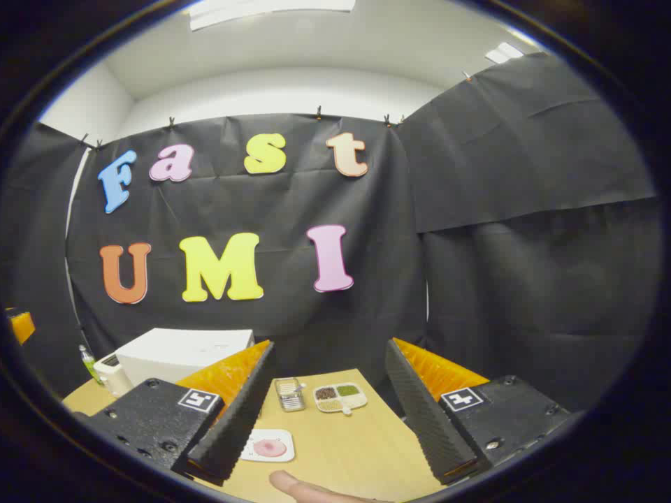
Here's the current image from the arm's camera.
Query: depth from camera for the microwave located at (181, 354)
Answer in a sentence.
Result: The microwave located at (181, 354) has a depth from the camera of 445 millimeters.
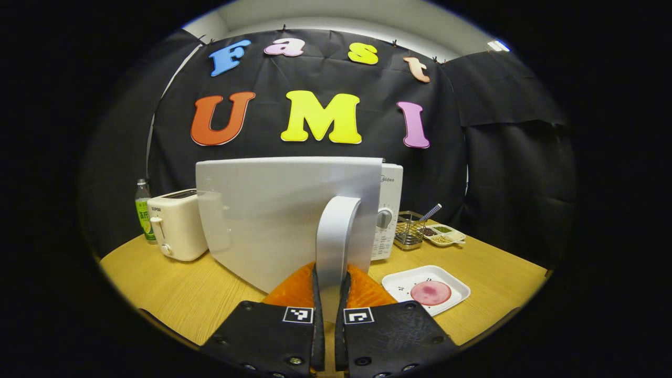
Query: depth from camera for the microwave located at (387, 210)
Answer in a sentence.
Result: The microwave located at (387, 210) has a depth from the camera of 308 millimeters.
